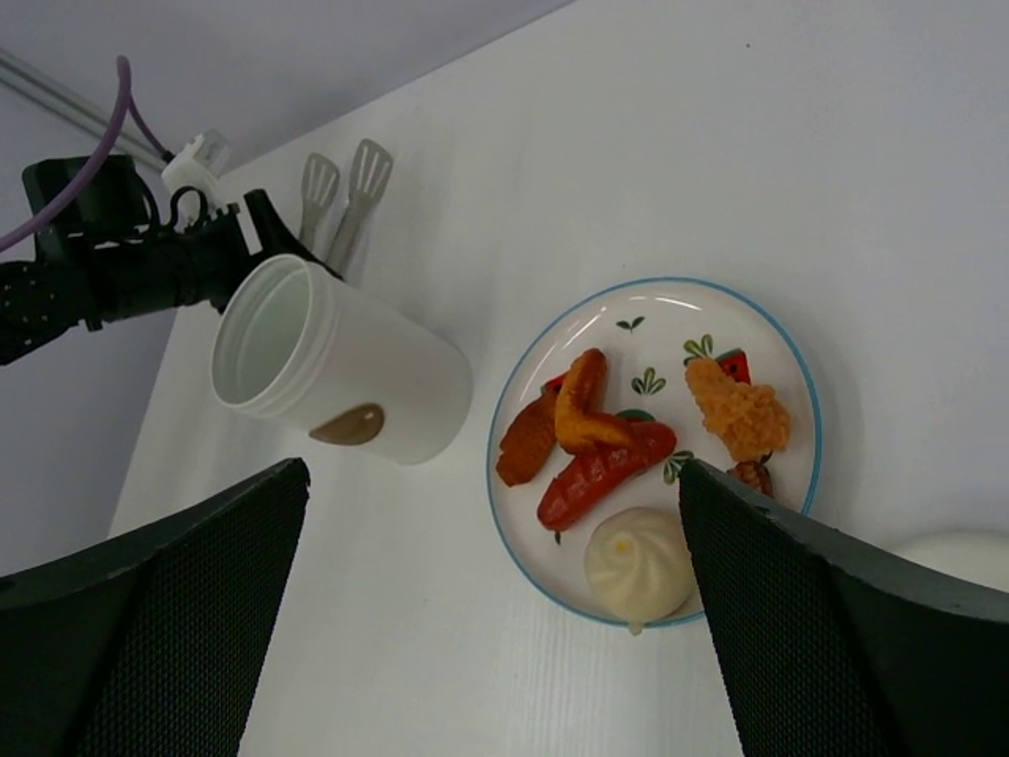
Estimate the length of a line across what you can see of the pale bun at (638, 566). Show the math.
Physical size ~ 5.6 cm
Edges: (623, 512), (653, 621)
Size in the image = sqrt((653 - 623)**2 + (621 - 512)**2) = 113 px
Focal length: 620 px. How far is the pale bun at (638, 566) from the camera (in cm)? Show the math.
Distance = focal length * physical size / size in the image = 620 * 5.6 / 113 = 30.7 cm
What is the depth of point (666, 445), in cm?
34.2
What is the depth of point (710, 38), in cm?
44.6
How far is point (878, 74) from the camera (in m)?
0.361
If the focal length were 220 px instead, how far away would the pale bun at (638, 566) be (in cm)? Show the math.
Distance = focal length * physical size / size in the image = 220 * 5.6 / 113 = 10.9 cm
